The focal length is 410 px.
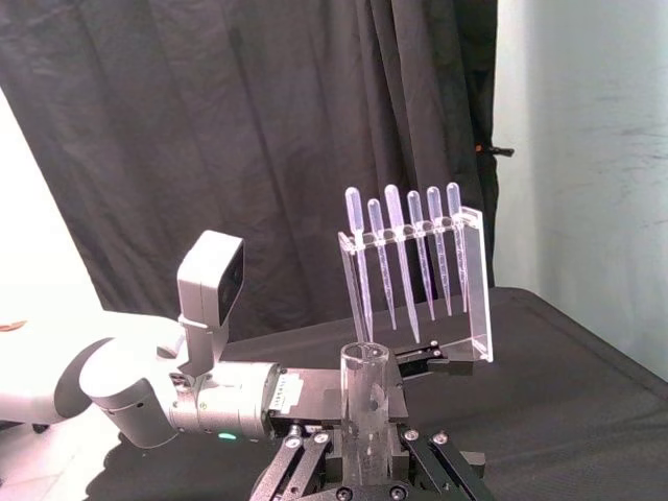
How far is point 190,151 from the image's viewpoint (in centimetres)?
111.3

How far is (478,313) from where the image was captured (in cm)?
50.5

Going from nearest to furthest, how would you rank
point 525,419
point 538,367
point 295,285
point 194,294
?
point 194,294 < point 525,419 < point 538,367 < point 295,285

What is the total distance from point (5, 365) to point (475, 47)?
1020 mm

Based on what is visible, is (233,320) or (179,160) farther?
(233,320)

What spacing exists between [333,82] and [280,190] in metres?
0.310

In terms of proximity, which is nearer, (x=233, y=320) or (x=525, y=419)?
(x=525, y=419)

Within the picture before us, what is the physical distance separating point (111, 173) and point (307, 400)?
1.105 m

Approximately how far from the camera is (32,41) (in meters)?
1.063

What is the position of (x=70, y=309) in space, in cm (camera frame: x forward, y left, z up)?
(40.2, 26.3, -5.5)

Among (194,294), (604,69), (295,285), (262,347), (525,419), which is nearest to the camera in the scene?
(194,294)

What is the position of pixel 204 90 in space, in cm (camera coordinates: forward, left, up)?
(105.8, 34.3, 42.5)

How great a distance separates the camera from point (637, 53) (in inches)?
27.76

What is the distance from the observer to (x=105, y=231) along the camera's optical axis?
1213 mm

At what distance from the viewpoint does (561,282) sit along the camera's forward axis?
1091 millimetres

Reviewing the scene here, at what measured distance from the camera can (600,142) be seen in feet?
2.748

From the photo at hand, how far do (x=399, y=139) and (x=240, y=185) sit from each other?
470 mm

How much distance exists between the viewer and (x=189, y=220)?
1178 mm

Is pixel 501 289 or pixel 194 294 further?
pixel 501 289

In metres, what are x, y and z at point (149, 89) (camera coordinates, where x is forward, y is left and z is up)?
(1.070, 0.490, 0.433)

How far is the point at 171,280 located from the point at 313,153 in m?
0.582

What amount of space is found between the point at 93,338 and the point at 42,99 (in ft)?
3.514

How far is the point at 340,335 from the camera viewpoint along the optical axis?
640mm
